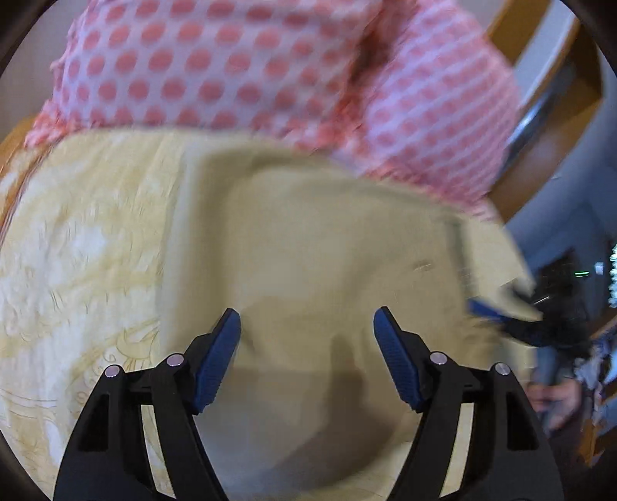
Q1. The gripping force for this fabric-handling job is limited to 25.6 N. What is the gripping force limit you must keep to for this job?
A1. 25.6 N

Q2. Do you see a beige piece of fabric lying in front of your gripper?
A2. Yes, a beige piece of fabric is lying in front of my gripper.

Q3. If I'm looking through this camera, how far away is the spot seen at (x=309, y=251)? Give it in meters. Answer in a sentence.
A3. Relative to the camera, the spot seen at (x=309, y=251) sits at a depth of 0.168 metres.

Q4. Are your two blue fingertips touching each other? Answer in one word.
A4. No

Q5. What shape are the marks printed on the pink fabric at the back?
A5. The marks on the pink fabric are round dots.

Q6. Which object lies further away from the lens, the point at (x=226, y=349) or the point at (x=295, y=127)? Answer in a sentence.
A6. Between the point at (x=295, y=127) and the point at (x=226, y=349), the one that lies farther from the camera is the point at (x=295, y=127).

